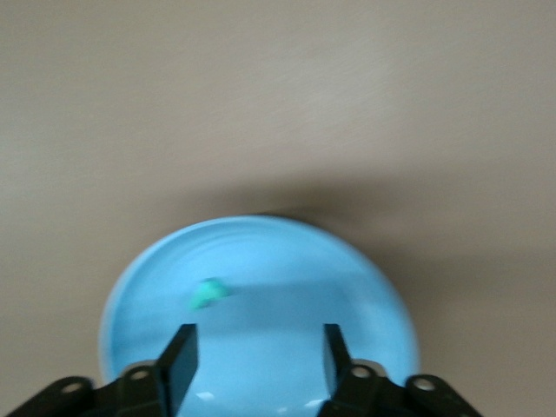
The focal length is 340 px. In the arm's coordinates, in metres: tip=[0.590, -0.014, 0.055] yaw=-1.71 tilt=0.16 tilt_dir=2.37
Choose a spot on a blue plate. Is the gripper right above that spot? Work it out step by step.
Blue plate: at (290, 278)
Going straight down, the gripper lands at: (272, 289)
Gap right in the image ≈ 0.011 m
Gap up in the image ≈ 0.008 m
Image right, in the arm's axes = (cos(yaw), sin(yaw)) = (cos(-1.71), sin(-1.71)) = (-0.139, -0.990)
Image up, in the arm's axes = (-sin(yaw), cos(yaw)) = (0.990, -0.139)
Move = gap right × image right + gap up × image up = 0.011 × (-0.139, -0.990) + 0.008 × (0.990, -0.139) = (0.006, -0.012) m
Target = tip + move = (0.590, -0.014) + (0.006, -0.012) = (0.596, -0.026) m
Length of the move = √(0.006² + (-0.012)²) = 0.013 m
Lined up (within 0.02 m)? 0.013 < 0.02, so yes
